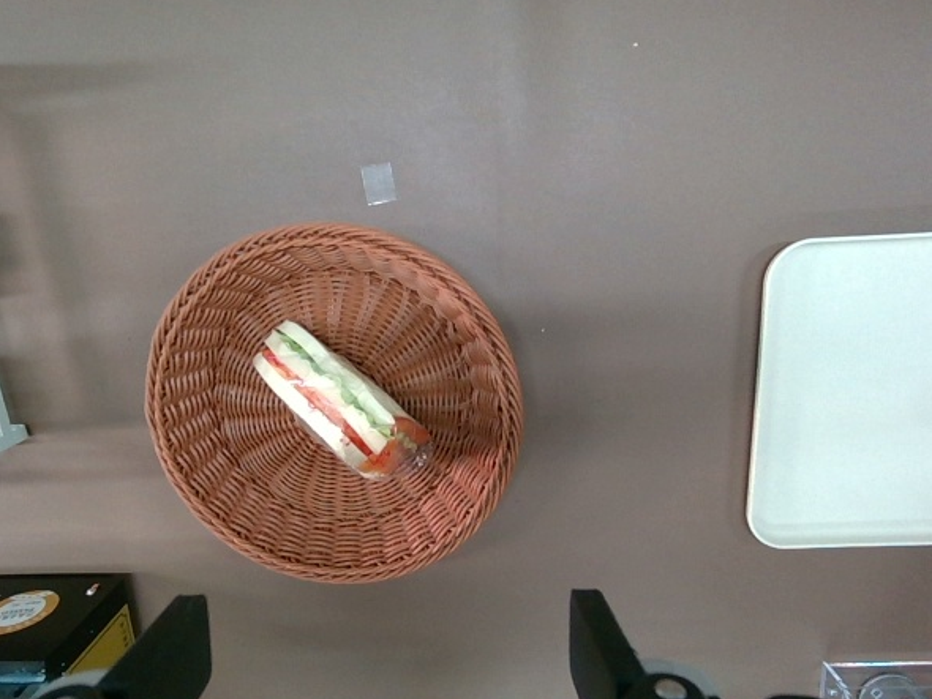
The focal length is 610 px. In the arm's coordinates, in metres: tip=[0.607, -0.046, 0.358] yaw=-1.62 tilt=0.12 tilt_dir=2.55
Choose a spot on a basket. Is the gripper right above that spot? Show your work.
Basket: pixel (221, 463)
Where the gripper would land: (439, 329)
Offset right in the picture ~ -0.188 m
Offset up in the picture ~ -0.117 m
Picture right, in the arm's axes = (cos(yaw), sin(yaw)) = (cos(-1.62), sin(-1.62)) = (-0.049, -0.999)
Picture up, in the arm's axes = (-sin(yaw), cos(yaw)) = (0.999, -0.049)
Move = offset right * picture right + offset up * picture up = -0.188 * (-0.049, -0.999) + (-0.117) * (0.999, -0.049) = (-0.108, 0.194) m
Goal = tip + move = (0.607, -0.046) + (-0.108, 0.194) = (0.499, 0.148) m
Distance to move = sqrt((-0.108)**2 + 0.194**2) = 0.222 m
Lined up (within 0.02 m)? 0.222 >= 0.02, so no
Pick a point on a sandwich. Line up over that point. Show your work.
Sandwich: pixel (338, 399)
Where the gripper would land: (439, 329)
Offset right in the picture ~ -0.067 m
Offset up in the picture ~ -0.034 m
Picture right, in the arm's axes = (cos(yaw), sin(yaw)) = (cos(-1.62), sin(-1.62)) = (-0.049, -0.999)
Picture up, in the arm's axes = (-sin(yaw), cos(yaw)) = (0.999, -0.049)
Move = offset right * picture right + offset up * picture up = -0.067 * (-0.049, -0.999) + (-0.034) * (0.999, -0.049) = (-0.031, 0.069) m
Goal = tip + move = (0.607, -0.046) + (-0.031, 0.069) = (0.576, 0.023) m
Distance to move = sqrt((-0.031)**2 + 0.069**2) = 0.076 m
Already lined up (within 0.02 m)? 0.076 >= 0.02, so no
